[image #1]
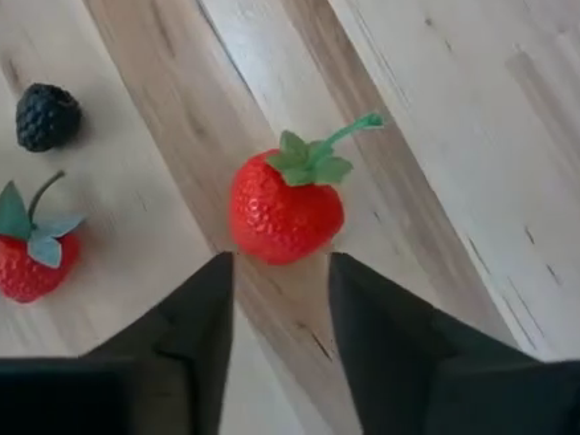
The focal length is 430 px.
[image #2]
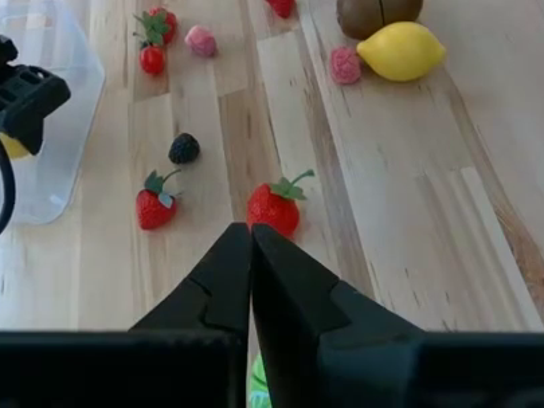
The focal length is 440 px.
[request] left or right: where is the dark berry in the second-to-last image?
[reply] Left.
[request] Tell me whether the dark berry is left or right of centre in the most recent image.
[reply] Left.
